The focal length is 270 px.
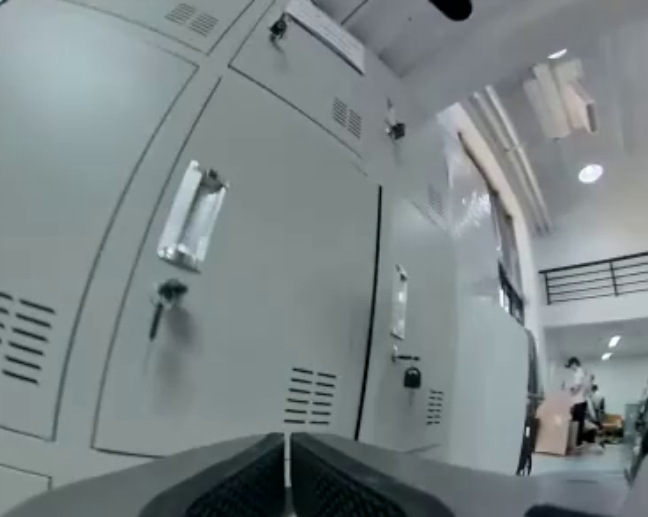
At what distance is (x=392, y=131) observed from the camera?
1.725 ft

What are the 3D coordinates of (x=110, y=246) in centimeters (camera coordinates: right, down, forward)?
(-16.9, -1.6, 17.5)

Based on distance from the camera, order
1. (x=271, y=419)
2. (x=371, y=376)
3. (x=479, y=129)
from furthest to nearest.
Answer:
(x=479, y=129), (x=371, y=376), (x=271, y=419)

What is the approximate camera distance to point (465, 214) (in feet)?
2.57

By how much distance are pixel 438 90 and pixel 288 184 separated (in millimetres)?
1592

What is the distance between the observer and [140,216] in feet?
0.65

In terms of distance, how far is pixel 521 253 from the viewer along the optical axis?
4.87 meters

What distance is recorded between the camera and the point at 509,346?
63.3 centimetres

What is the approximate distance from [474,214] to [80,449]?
106.0cm

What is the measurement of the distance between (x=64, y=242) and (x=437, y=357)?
1.775ft

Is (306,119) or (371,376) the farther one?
(306,119)

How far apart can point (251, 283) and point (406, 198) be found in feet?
1.22

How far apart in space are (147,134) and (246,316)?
20.3cm

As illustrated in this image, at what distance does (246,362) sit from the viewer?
0.22 metres

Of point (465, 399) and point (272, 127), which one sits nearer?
point (272, 127)

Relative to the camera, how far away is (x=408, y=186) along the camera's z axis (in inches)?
20.84

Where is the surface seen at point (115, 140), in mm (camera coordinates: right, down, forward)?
(-184, -117, 196)

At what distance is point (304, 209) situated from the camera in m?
0.32

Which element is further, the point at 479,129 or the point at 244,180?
the point at 479,129

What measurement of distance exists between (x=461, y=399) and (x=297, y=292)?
1.541ft

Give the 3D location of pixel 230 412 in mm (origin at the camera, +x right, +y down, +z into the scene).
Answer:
(-82, 136, 201)

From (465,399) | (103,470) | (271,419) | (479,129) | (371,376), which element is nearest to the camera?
(103,470)

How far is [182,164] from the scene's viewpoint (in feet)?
0.77
